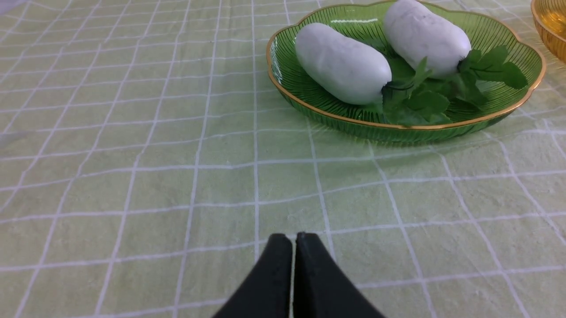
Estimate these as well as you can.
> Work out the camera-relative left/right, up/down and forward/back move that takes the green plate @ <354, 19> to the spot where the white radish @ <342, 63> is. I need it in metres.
left by 0.03, then down by 0.08, then back by 0.11
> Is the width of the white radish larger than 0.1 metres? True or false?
False.
